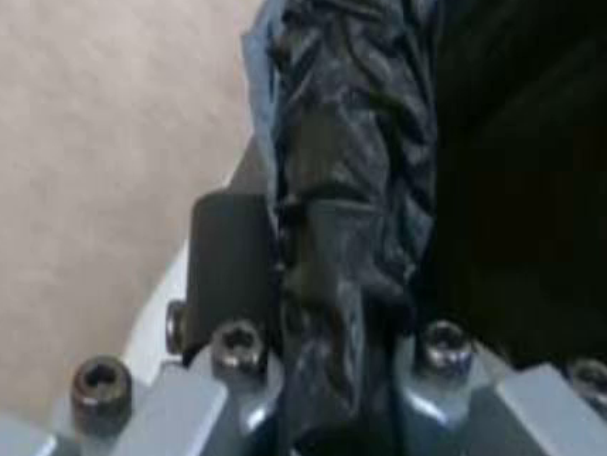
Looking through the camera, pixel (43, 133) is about 39.9 cm away.
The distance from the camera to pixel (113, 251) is 40.7 cm.
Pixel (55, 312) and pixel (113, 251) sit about 4.5 cm from each other.
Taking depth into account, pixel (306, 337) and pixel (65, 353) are 31.1 cm apart.
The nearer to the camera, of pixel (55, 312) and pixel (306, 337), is pixel (306, 337).
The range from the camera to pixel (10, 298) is 36.7 cm.
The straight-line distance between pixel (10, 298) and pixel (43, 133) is 7.9 cm.
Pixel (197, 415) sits 8.6 cm from the camera.
